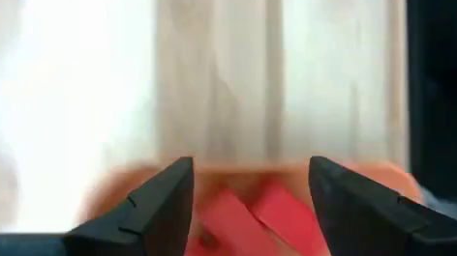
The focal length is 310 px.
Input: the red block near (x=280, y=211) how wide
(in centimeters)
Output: 3.1 cm
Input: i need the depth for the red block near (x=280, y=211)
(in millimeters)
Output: 226 mm
